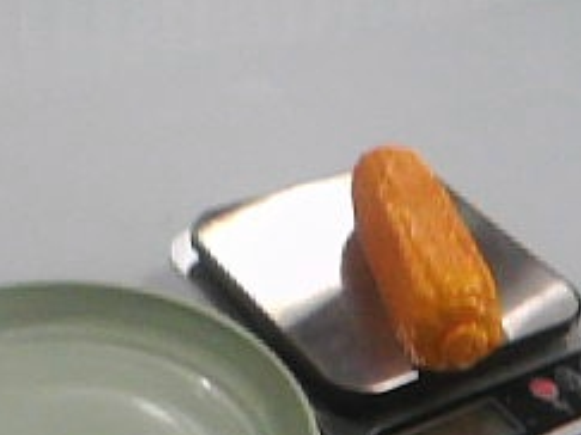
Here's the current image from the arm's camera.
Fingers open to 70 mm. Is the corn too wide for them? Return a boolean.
False
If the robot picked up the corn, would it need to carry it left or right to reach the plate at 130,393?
left
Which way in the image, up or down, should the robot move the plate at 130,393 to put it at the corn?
up
